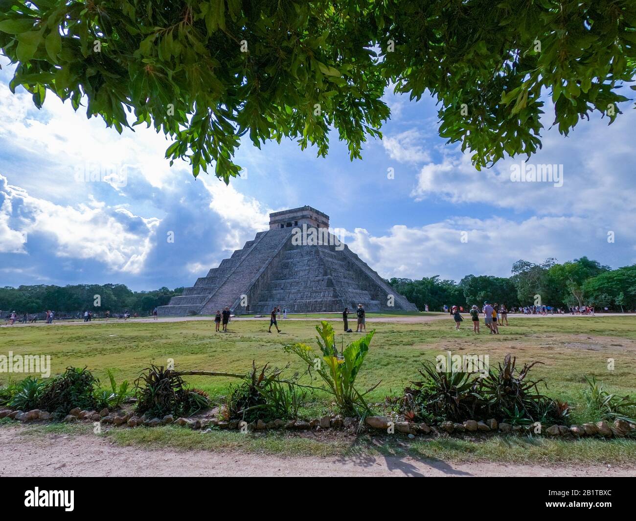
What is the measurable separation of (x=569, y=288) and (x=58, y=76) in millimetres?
66383

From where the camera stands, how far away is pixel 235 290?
41562 mm

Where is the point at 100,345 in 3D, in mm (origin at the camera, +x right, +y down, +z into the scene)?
(-8245, 3209, 12883)

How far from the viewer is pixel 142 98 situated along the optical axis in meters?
2.48

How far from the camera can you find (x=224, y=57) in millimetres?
2982

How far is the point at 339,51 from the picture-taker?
13.4 feet

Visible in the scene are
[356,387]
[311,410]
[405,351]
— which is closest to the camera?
[311,410]

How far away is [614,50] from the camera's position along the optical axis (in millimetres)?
2557

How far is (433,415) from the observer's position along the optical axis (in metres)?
4.07

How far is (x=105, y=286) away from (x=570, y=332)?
78707mm

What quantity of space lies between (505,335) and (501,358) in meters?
6.83

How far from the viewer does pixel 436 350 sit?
31.4 ft

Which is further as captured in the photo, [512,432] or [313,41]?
[512,432]

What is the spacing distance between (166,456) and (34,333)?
68.7ft

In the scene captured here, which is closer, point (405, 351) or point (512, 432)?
point (512, 432)

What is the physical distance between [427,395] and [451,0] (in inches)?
173

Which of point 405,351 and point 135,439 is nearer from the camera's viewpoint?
point 135,439

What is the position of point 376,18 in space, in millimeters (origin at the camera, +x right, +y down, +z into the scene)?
(667, -2756, 3875)

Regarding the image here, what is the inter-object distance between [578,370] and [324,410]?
5487mm

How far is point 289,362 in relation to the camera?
7633 millimetres

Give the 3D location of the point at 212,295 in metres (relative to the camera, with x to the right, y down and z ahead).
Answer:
(-13.01, 4.33, 41.72)

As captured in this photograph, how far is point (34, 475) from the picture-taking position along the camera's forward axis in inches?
121

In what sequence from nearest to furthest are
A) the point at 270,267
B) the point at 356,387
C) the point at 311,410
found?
1. the point at 311,410
2. the point at 356,387
3. the point at 270,267
